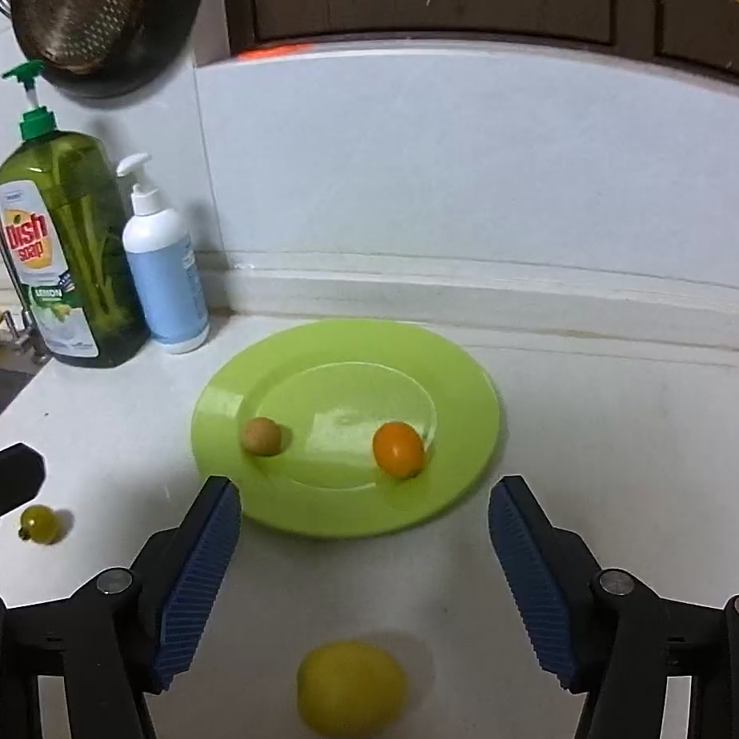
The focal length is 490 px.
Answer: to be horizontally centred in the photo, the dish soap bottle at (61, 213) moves right.
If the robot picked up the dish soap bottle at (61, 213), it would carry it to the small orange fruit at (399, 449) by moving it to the right in the frame.
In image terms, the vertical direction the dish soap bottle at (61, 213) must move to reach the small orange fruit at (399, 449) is down.
